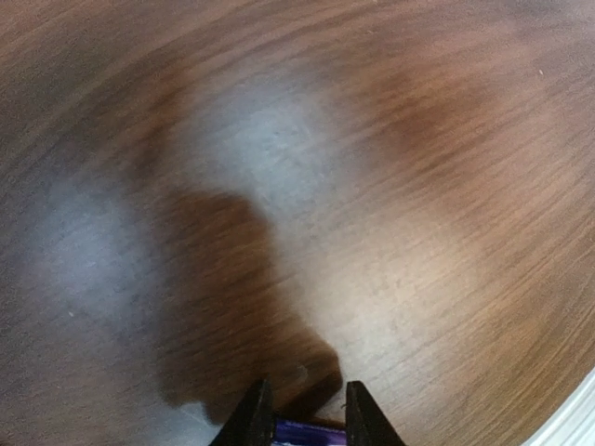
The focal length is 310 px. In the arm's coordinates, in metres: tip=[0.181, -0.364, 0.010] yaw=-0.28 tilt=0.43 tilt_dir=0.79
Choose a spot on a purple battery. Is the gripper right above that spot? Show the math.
Purple battery: at (290, 432)
Spot straight below the gripper: (306, 388)
Error right in the picture ≈ -0.006 m
Error up in the picture ≈ -0.017 m
Picture right, in the arm's axes = (cos(yaw), sin(yaw)) = (cos(-0.28), sin(-0.28)) = (0.961, -0.276)
Picture up, in the arm's axes = (-sin(yaw), cos(yaw)) = (0.276, 0.961)
Move = error right × picture right + error up × picture up = -0.006 × (0.961, -0.276) + (-0.017) × (0.276, 0.961) = (-0.010, -0.015) m
Target = tip + move = (0.181, -0.364) + (-0.010, -0.015) = (0.171, -0.379) m
Distance to move = √((-0.010)² + (-0.015)²) = 0.018 m
Lined up (within 0.02 m)? 0.018 < 0.02, so yes
